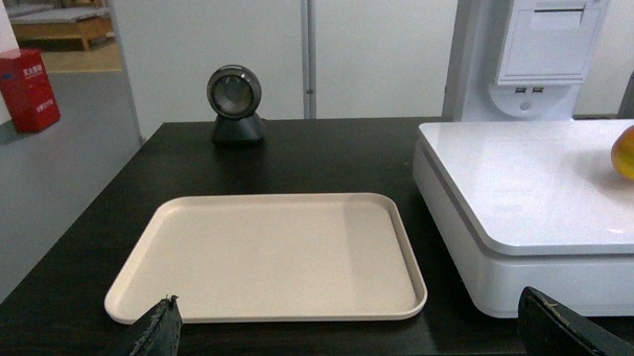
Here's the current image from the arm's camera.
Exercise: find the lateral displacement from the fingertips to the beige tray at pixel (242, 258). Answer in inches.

left: 3.2

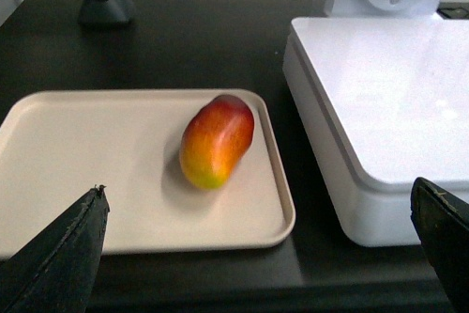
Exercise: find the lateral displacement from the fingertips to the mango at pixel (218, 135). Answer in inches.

left: 0.5

